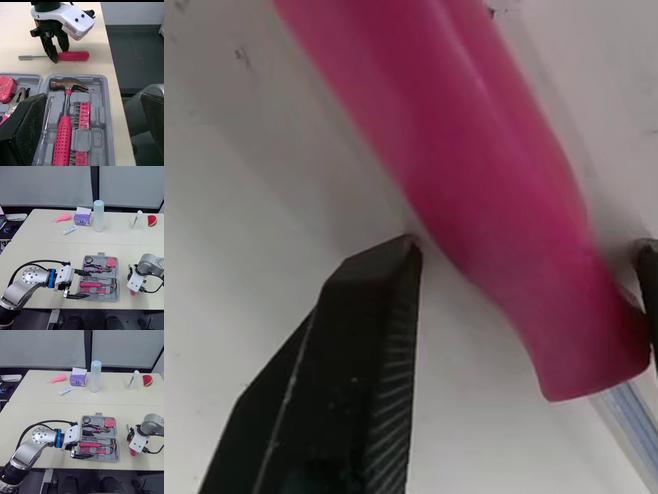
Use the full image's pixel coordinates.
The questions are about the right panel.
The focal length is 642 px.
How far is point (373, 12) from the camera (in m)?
0.075
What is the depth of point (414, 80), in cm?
7.8
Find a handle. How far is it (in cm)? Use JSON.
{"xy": [415, 56], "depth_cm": 7.8}
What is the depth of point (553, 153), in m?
0.090
